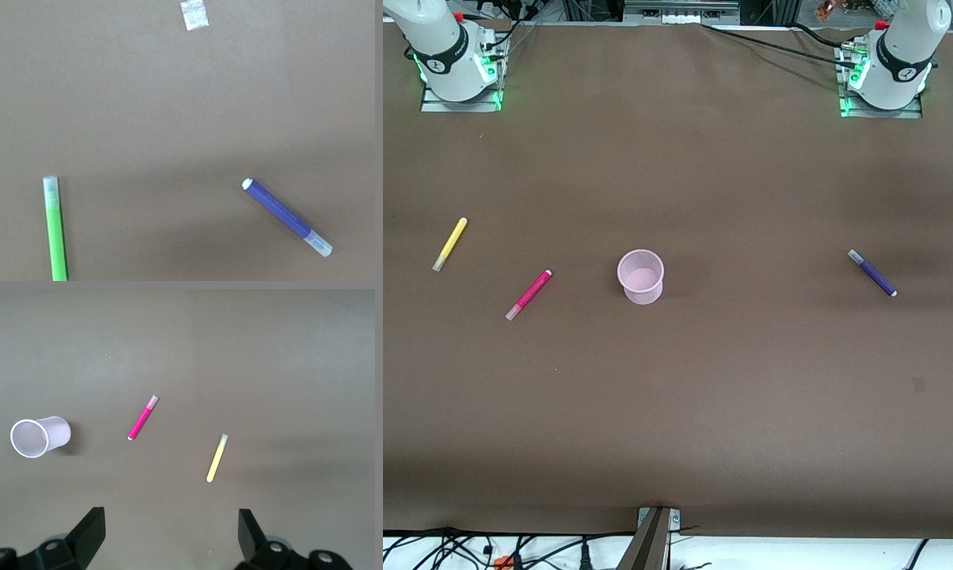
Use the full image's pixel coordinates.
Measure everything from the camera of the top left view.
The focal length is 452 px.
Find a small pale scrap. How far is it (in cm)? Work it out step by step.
Location: (195, 13)
Edges: (191, 0), (198, 28)
Apparent span = √((198 - 191)² + (28 - 0)²) = 29 px
True span ≈ 3.0 cm
Distance = focal length × true span / apparent span = 452 × 3.0 / 29 = 46.8 cm
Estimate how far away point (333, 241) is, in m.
0.534
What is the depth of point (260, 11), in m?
0.478
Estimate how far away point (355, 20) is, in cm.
48.2
